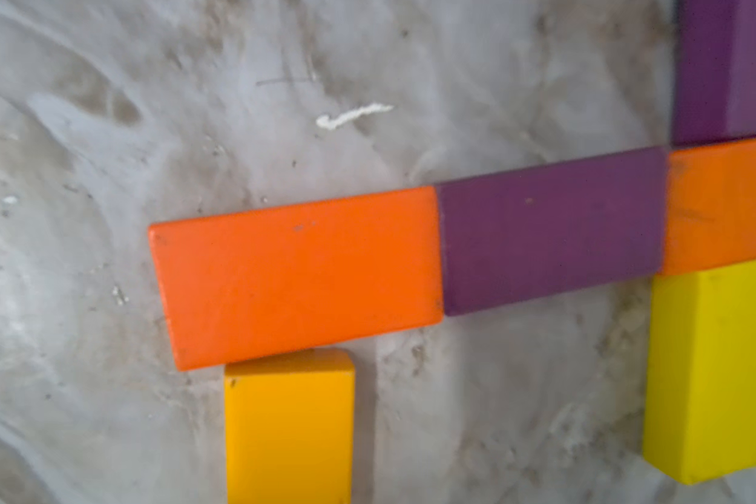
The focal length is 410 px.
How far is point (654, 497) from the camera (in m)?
0.138
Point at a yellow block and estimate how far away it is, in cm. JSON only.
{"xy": [715, 367], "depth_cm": 11.2}
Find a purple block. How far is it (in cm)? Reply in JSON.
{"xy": [754, 33], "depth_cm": 9.3}
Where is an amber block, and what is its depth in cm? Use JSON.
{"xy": [287, 480], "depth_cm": 9.5}
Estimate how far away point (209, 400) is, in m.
0.103
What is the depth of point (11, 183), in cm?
8.6
